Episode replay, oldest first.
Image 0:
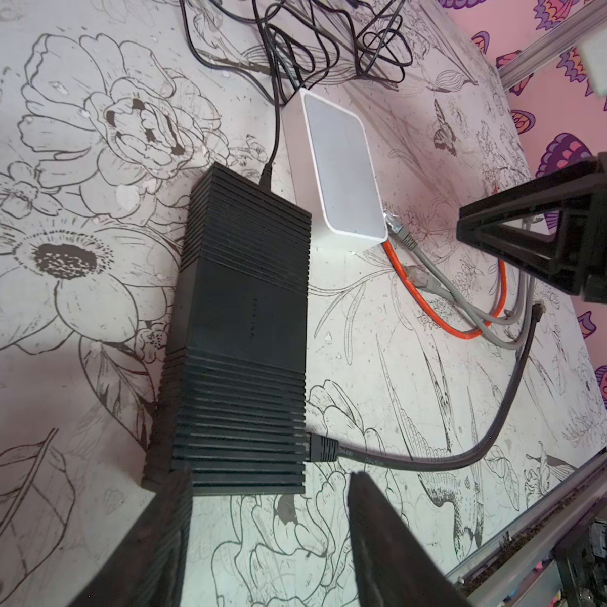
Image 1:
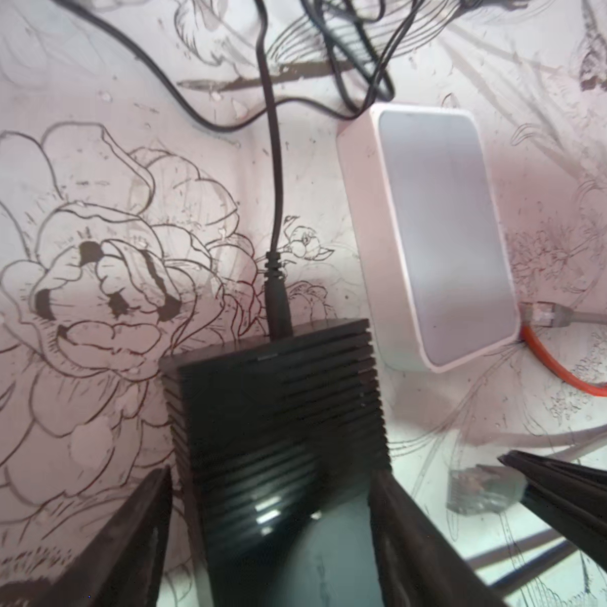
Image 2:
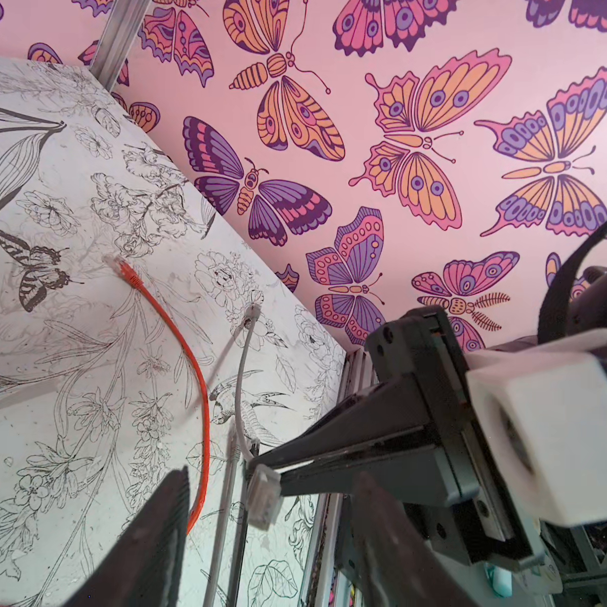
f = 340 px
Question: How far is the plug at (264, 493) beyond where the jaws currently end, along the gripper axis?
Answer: About 3 cm.

